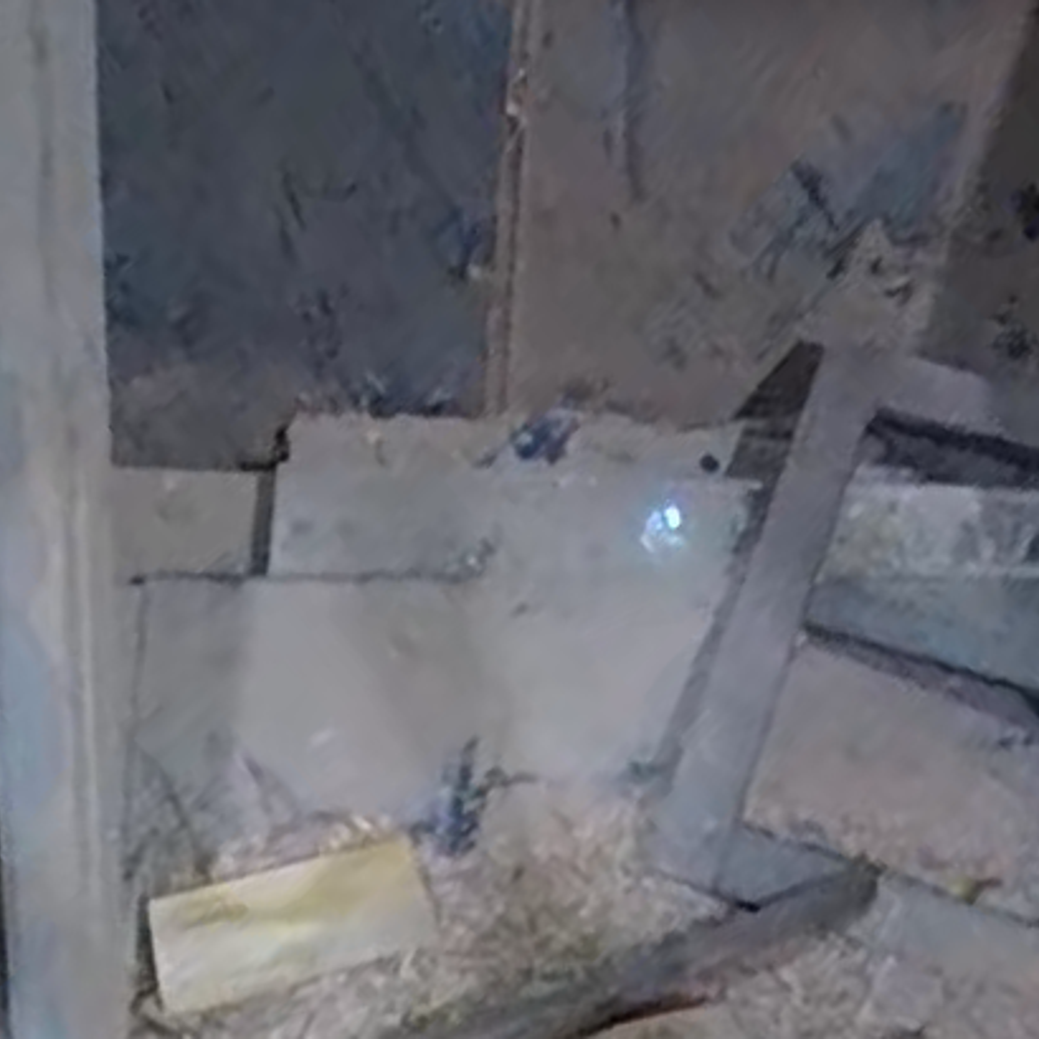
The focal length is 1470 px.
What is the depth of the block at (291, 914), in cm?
113.9
